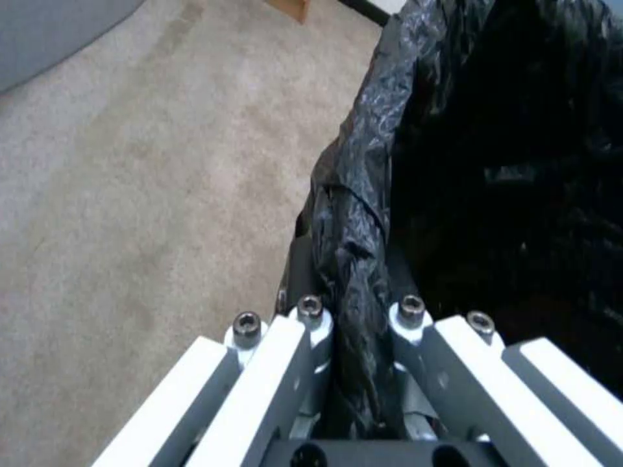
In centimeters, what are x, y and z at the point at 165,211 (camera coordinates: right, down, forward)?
(-24.3, -2.6, 52.0)

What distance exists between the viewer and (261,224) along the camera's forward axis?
0.585 m

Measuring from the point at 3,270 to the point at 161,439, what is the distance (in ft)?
1.604

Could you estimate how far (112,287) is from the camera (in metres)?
0.431

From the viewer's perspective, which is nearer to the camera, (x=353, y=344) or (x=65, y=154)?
(x=353, y=344)

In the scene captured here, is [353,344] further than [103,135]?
No

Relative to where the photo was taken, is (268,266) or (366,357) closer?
(366,357)

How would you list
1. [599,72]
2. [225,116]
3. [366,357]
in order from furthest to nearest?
1. [225,116]
2. [599,72]
3. [366,357]

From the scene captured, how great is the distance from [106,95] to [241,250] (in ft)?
1.142

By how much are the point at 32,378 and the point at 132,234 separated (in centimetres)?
18.0

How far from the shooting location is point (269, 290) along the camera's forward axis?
1.719 feet

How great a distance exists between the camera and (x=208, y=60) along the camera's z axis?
0.772 m

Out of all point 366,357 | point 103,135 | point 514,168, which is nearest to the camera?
point 366,357

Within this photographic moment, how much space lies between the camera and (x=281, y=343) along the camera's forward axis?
8.0 cm

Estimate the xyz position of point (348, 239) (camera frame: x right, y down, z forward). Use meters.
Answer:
(0.011, 0.002, 0.102)

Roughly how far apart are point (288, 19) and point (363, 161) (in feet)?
3.522

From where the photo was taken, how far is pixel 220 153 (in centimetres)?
63.2

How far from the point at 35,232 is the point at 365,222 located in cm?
51.1

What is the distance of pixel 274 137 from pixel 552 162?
59.6 cm

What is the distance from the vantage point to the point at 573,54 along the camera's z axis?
161 mm

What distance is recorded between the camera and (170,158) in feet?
1.895

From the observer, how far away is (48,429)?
1.111 ft

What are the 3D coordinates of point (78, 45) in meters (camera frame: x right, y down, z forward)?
(-0.453, -0.271, 0.605)
